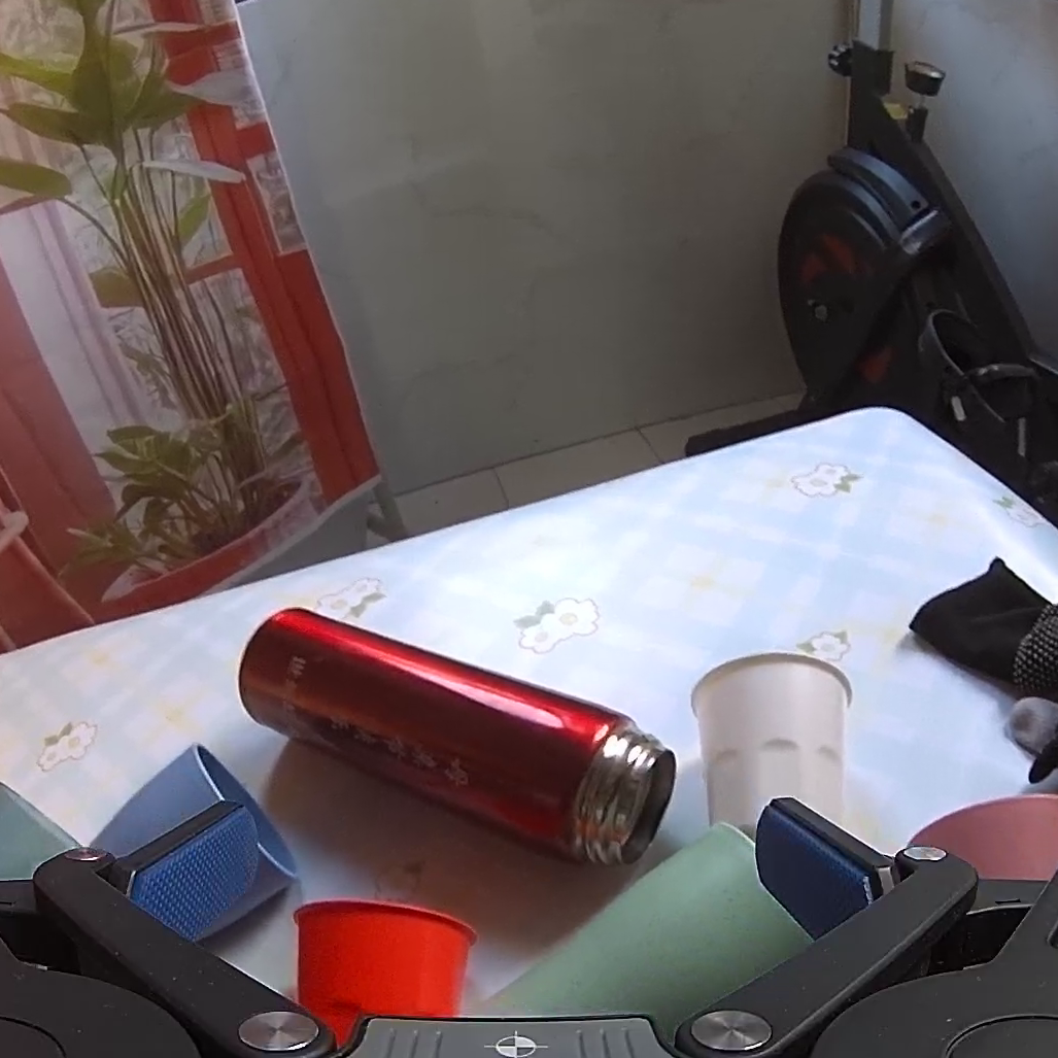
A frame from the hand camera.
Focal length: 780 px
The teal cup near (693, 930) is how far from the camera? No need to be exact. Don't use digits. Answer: twenty centimetres
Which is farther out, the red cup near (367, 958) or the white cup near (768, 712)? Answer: the white cup
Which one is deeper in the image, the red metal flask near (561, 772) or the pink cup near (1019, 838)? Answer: the red metal flask
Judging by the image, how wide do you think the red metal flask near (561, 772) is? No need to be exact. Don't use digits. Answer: five centimetres
